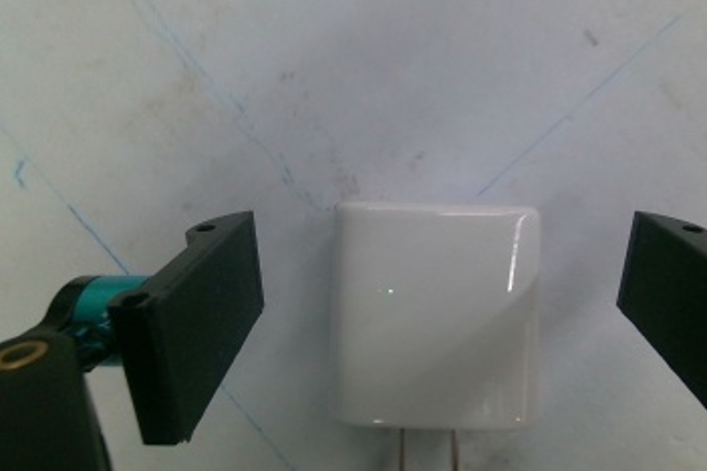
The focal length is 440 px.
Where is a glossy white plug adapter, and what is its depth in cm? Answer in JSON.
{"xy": [434, 284], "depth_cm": 10.1}
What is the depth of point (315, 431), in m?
0.120
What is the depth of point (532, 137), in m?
0.122
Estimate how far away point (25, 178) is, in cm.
12.5
